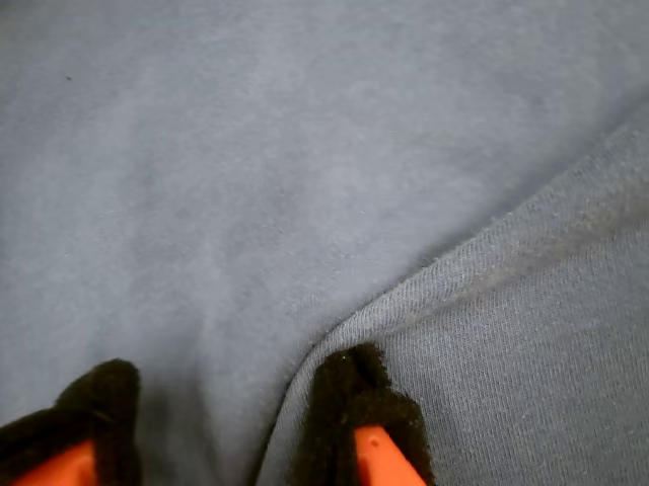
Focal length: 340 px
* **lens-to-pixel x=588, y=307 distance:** 99 mm
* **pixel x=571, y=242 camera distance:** 99 mm
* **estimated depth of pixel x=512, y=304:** 105 mm
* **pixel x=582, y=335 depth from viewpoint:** 98 mm
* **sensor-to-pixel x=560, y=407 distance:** 97 mm
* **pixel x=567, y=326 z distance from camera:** 100 mm
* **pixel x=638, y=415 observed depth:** 91 mm
